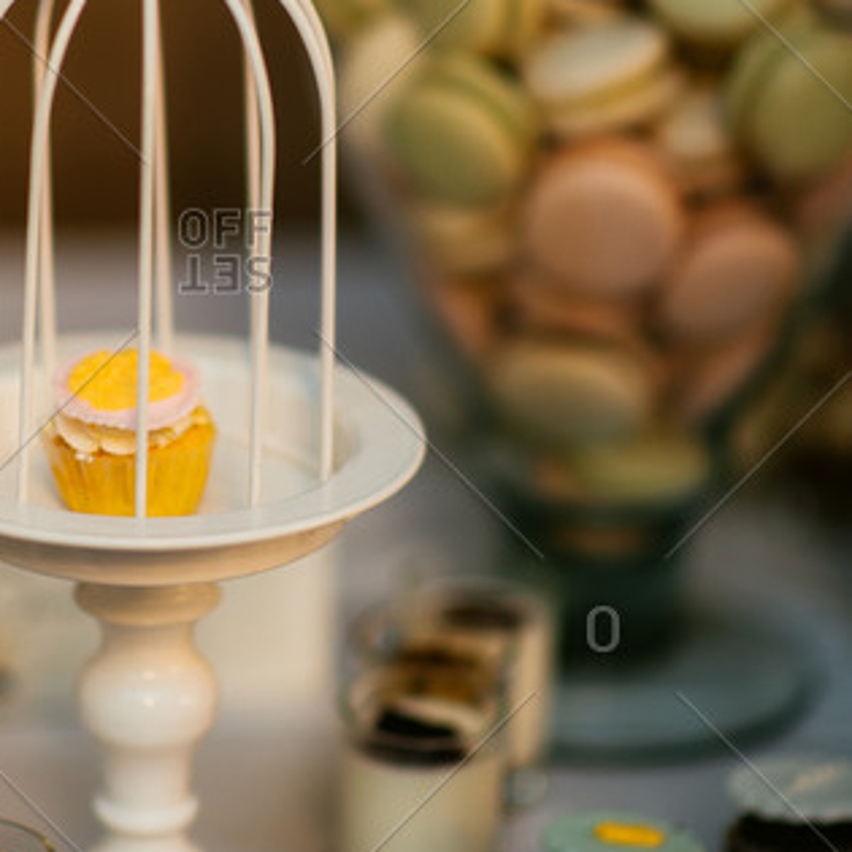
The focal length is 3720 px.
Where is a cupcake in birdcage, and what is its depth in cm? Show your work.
Position in the image: (114, 436)
Endpoints: (58, 393), (206, 480)
Size in pixels = sqrt((206 - 58)^2 + (480 - 393)^2) = 172 px
Actual size: about 4.5 cm
Depth = focal length * actual size / size in pixels = 3720 * 4.5 / 172 = 97.3 cm
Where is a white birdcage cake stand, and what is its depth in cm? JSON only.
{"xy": [152, 563], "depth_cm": 94.2}
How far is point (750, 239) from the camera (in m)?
1.126
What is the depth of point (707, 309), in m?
1.137
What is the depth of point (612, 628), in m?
1.227
